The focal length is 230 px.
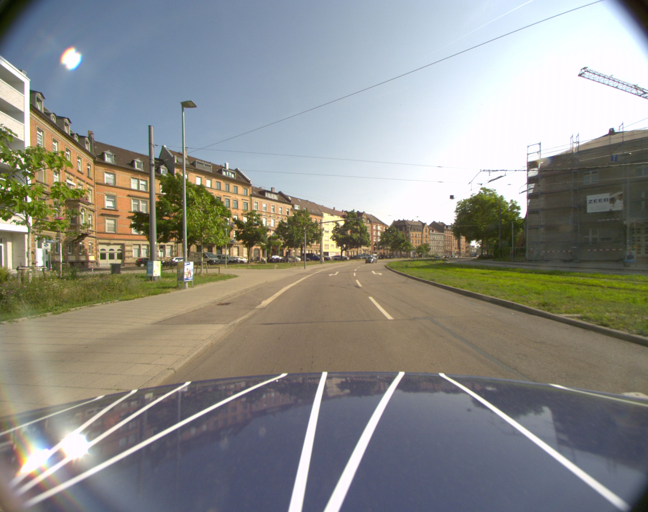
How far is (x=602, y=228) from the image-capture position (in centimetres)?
2532

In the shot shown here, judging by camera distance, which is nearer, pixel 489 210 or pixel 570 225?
pixel 570 225

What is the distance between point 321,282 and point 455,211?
181 ft

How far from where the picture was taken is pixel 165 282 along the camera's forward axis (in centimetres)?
1338

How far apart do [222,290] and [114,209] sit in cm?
3813

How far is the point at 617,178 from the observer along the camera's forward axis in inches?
929

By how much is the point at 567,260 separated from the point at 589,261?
2.40 m

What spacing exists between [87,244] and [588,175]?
209 feet

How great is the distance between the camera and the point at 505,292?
8.62m

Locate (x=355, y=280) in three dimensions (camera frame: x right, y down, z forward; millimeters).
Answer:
(2040, 1485, 15125)

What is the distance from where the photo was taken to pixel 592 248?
1015 inches

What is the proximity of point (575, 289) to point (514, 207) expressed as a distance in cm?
5517

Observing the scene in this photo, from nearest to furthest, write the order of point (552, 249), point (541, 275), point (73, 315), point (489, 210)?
point (73, 315), point (541, 275), point (552, 249), point (489, 210)

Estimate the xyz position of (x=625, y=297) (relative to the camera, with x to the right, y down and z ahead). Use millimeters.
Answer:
(9716, 1251, 7370)

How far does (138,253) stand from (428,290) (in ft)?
148

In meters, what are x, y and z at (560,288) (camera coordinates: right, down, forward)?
(9.72, 1.23, 9.40)

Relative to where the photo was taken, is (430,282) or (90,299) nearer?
(90,299)

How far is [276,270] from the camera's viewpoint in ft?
80.3

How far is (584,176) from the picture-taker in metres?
29.1

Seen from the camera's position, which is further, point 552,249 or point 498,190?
point 498,190

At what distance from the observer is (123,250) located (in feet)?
119

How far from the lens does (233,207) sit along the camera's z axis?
50.6 m

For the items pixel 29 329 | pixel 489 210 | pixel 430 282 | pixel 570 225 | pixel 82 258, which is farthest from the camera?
pixel 489 210
